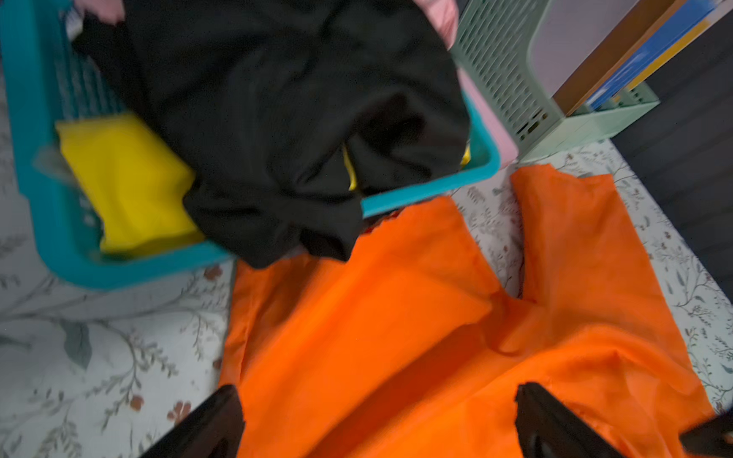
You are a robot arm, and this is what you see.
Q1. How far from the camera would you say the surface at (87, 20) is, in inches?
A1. 7.2 inches.

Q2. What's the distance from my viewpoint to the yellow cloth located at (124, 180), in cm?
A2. 16.6 centimetres.

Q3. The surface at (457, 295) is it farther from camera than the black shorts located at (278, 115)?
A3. Yes.

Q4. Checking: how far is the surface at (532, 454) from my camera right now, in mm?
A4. 81 millimetres.

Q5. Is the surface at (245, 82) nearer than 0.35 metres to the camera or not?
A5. Yes.

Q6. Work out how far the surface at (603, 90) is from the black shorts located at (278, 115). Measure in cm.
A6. 50.1 centimetres.

